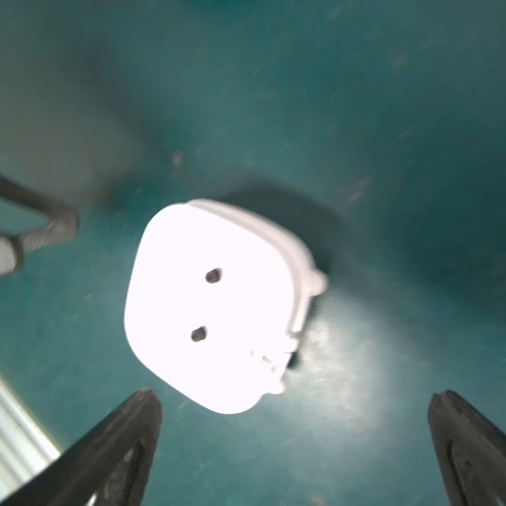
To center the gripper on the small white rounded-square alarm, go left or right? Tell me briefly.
It's left for the small white rounded-square alarm.
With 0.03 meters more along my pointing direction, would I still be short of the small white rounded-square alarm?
yes
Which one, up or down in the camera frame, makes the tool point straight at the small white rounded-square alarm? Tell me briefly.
Up, in the camera frame.
